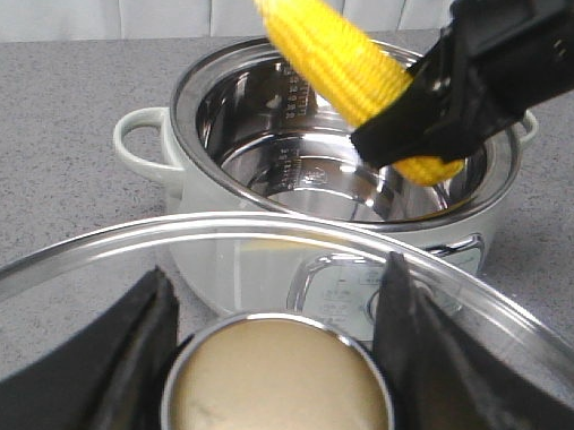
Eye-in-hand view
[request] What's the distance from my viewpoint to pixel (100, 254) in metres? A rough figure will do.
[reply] 0.18
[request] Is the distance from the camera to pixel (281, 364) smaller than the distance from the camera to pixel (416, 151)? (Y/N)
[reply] Y.
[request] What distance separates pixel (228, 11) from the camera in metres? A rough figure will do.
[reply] 0.72
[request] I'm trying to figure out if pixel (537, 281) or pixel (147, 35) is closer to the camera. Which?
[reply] pixel (537, 281)
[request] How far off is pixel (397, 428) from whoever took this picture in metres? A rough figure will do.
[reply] 0.10
